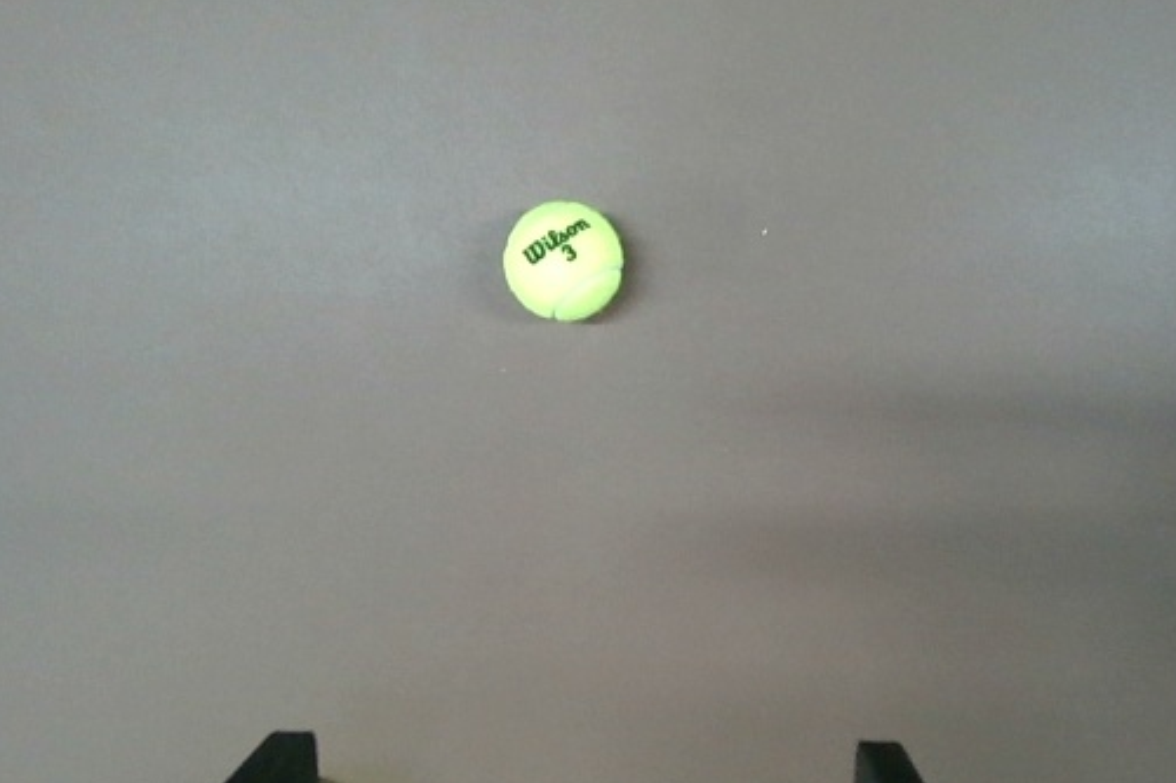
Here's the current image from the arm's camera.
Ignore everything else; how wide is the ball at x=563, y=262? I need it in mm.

About 70 mm.

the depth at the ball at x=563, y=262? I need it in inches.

About 20 in.

